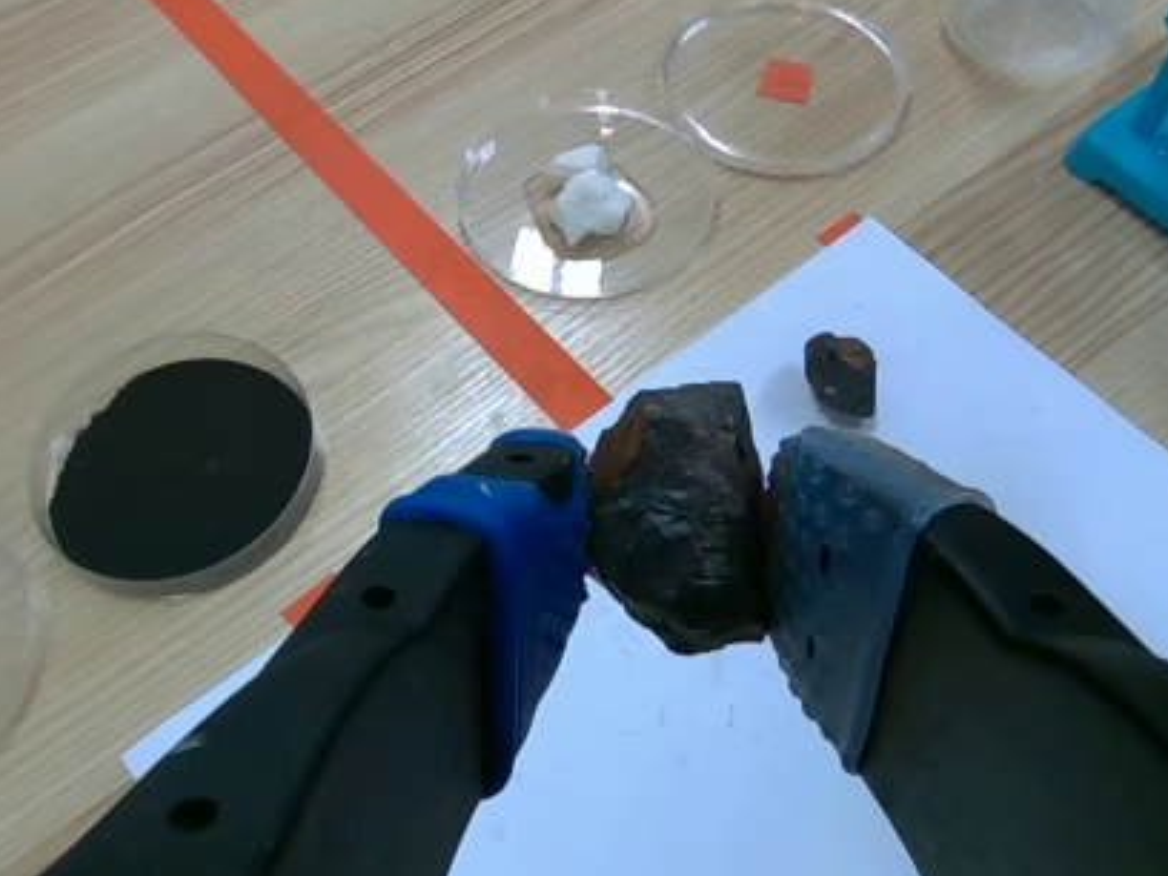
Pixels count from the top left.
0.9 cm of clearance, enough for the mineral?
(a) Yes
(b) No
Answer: b
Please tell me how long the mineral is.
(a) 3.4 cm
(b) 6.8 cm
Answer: a
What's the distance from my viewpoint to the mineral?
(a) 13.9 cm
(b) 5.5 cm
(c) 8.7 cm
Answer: a
